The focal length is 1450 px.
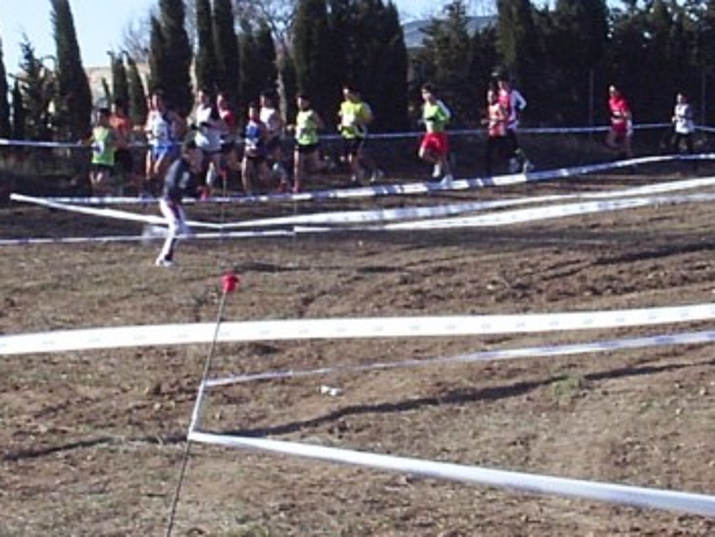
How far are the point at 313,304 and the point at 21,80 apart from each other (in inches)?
901

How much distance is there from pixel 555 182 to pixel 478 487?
21790 mm

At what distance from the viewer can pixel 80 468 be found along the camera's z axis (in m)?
8.86

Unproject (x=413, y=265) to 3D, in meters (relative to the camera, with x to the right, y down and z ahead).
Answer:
(0.67, -0.04, 17.51)

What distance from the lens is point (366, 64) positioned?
3748 centimetres

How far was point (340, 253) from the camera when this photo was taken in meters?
18.8

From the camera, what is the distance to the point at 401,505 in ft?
26.0

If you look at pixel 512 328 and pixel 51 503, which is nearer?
pixel 51 503

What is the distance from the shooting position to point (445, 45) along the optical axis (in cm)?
3887

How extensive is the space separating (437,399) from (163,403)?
2.01 meters

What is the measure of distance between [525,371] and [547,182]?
18710mm

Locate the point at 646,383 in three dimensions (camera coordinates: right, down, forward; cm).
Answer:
(214, 85, 1082)

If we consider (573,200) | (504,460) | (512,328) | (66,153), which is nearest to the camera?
(504,460)

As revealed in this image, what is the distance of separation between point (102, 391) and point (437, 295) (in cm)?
526

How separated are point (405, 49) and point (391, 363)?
1083 inches

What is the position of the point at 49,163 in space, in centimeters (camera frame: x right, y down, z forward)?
(-696, -236, 3250)

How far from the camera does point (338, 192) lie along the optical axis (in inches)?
1070

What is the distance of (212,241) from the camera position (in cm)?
2016

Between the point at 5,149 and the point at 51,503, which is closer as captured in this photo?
the point at 51,503

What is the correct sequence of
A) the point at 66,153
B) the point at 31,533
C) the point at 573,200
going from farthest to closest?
the point at 66,153 → the point at 573,200 → the point at 31,533

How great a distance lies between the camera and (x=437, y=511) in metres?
7.81

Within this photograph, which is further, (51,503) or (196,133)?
(196,133)

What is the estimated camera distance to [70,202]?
2613 cm
